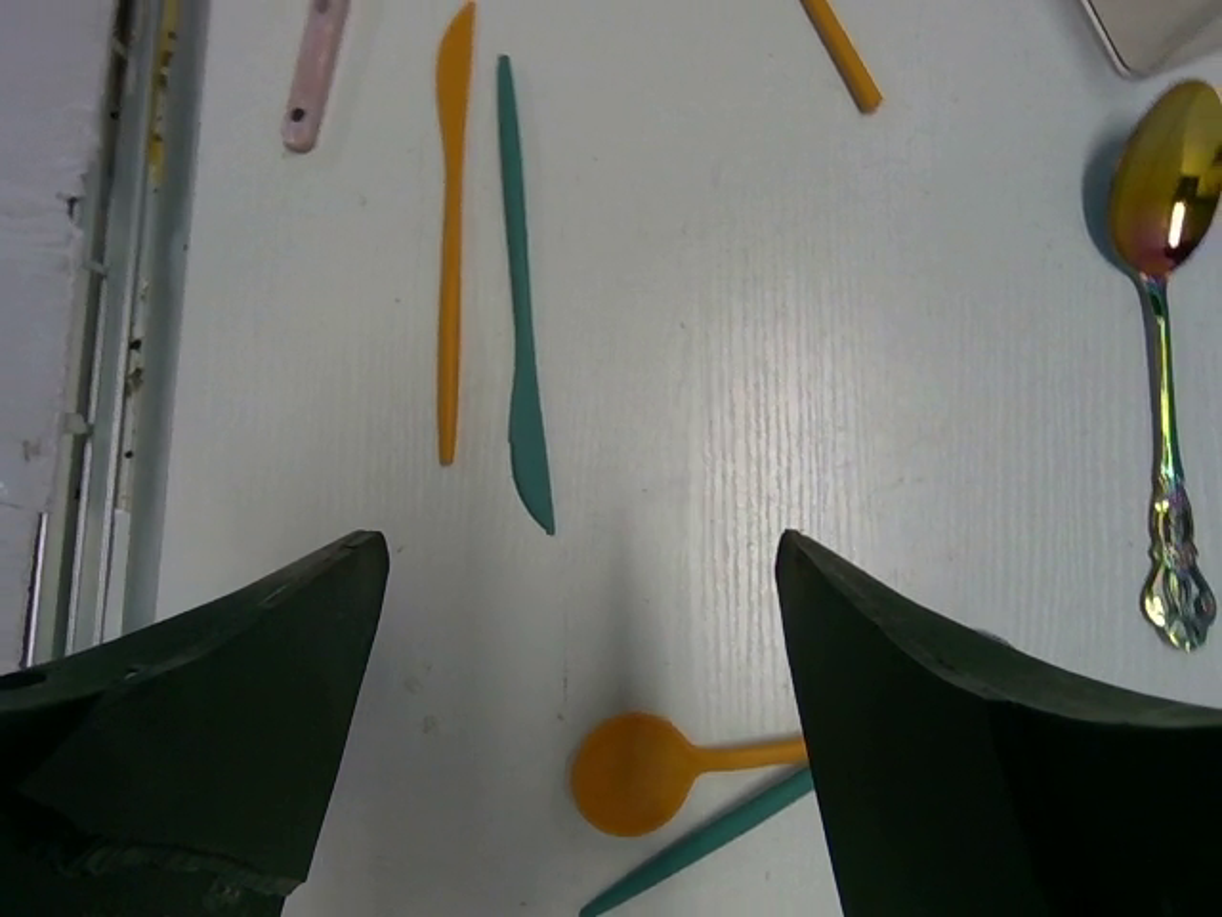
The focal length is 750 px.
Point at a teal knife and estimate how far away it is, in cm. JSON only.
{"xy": [520, 287], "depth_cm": 29.0}
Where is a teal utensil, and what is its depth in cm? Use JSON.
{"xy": [703, 843], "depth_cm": 26.6}
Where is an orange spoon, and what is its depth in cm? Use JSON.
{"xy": [634, 772], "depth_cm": 26.0}
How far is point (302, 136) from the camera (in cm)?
29.3
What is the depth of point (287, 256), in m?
0.294
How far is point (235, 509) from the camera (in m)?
0.284
